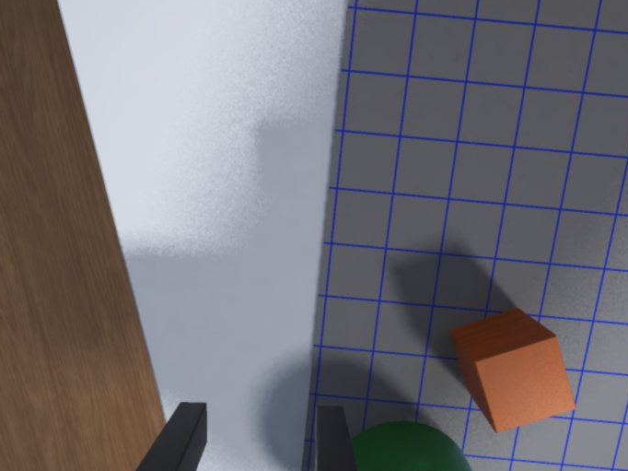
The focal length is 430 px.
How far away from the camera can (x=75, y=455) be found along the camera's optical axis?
3.866ft

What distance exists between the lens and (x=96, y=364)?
113.4 cm

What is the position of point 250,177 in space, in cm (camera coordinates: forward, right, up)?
(25.4, -3.7, 3.4)

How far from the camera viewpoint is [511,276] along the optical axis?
0.262 m

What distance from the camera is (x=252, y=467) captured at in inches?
11.25

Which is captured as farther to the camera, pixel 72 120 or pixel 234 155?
pixel 72 120

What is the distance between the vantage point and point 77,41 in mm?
242

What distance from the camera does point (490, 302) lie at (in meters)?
0.265

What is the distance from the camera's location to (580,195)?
0.833ft

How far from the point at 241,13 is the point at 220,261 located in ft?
0.466

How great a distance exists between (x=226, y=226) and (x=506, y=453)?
0.762ft

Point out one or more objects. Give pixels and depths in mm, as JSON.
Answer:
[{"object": "cube", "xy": [513, 369], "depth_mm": 225}]

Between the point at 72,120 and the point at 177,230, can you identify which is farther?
the point at 72,120

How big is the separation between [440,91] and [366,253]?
0.101 m

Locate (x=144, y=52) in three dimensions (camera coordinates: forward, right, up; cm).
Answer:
(24.3, -9.6, 10.4)

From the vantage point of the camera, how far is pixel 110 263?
1088 mm

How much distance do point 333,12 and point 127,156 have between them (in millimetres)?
144

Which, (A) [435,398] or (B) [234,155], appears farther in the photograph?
(A) [435,398]
